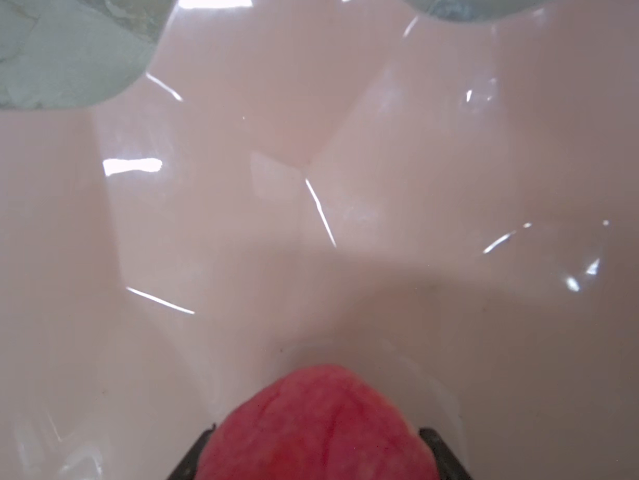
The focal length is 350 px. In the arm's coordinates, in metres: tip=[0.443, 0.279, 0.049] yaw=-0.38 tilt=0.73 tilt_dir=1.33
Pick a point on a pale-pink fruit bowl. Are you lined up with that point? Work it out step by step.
Pale-pink fruit bowl: at (257, 161)
Where the gripper would land if it went straight down: (315, 455)
Gap right in the image ≈ -0.015 m
Gap up in the image ≈ 0.076 m
Image right, in the arm's axes = (cos(yaw), sin(yaw)) = (cos(-0.38), sin(-0.38)) = (0.929, -0.371)
Image up, in the arm's axes = (-sin(yaw), cos(yaw)) = (0.371, 0.929)
Move = gap right * image right + gap up * image up = -0.015 * (0.929, -0.371) + 0.076 * (0.371, 0.929) = (0.014, 0.076) m
New position = tip + move = (0.443, 0.279) + (0.014, 0.076) = (0.457, 0.355) m
Length of the move = sqrt(0.014^2 + 0.076^2) = 0.077 m
Lined up (within 0.02 m)? 0.077 >= 0.02, so no
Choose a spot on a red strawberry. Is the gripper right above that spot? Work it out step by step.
Red strawberry: at (317, 477)
Where the gripper would land if it went straight down: (315, 455)
Gap right in the image ≈ 0.004 m
Gap up in the image ≈ 0.005 m (measured parallel to the ground, though from here the point appears below the landing spot)
Image right, in the arm's axes = (cos(yaw), sin(yaw)) = (cos(-0.38), sin(-0.38)) = (0.929, -0.371)
Image up, in the arm's axes = (-sin(yaw), cos(yaw)) = (0.371, 0.929)
Move = gap right * image right + gap up * image up = 0.004 * (0.929, -0.371) + 0.005 * (0.371, 0.929) = (0.006, 0.003) m
New position = tip + move = (0.443, 0.279) + (0.006, 0.003) = (0.449, 0.282) m
Length of the move = sqrt(0.006^2 + 0.003^2) = 0.007 m
Lined up (within 0.02 m)? 0.007 < 0.02, so yes
